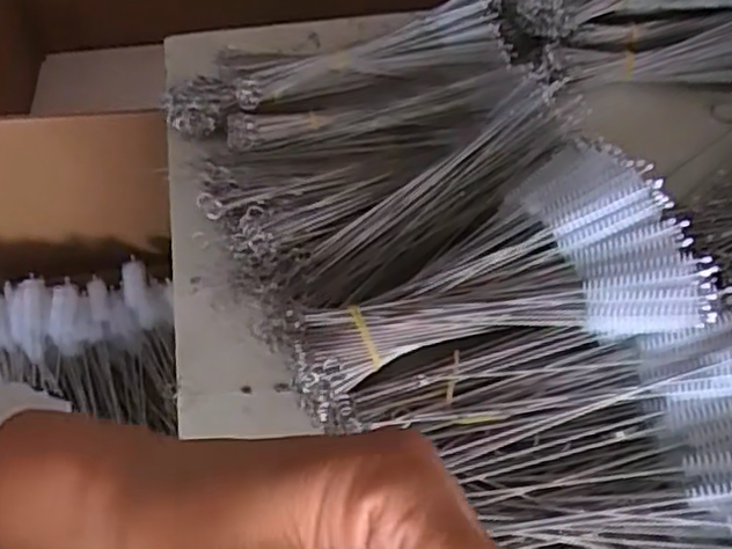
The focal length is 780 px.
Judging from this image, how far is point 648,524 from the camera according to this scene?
13.62 inches

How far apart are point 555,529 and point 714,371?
0.11 metres

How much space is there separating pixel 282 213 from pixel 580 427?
0.667 feet

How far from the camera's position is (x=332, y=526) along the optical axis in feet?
0.54

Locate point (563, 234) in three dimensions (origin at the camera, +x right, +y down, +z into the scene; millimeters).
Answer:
(99, -20, 397)

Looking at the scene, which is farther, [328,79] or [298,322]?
[328,79]

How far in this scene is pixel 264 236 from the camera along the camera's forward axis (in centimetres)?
44.8

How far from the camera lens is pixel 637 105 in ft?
1.89

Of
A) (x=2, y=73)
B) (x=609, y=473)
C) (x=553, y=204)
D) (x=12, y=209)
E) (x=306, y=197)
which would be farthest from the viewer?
(x=2, y=73)

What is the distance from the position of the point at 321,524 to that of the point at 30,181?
688mm

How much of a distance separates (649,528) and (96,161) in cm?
59.1

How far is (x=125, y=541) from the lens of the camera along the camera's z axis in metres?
0.18

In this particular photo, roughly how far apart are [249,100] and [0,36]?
0.73 metres

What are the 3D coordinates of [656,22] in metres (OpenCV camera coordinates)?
(0.216, -0.188, 0.595)

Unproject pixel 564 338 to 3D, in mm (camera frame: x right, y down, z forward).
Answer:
(98, 32, 394)

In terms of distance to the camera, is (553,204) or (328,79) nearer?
(553,204)

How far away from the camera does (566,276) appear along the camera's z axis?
0.40 meters

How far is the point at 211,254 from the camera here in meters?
0.46

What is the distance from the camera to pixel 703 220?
460 millimetres

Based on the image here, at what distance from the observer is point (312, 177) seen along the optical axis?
0.49 meters

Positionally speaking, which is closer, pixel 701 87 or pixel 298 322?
pixel 298 322

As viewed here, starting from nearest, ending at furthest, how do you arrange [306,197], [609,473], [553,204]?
[609,473]
[553,204]
[306,197]

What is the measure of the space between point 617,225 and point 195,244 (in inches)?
9.30
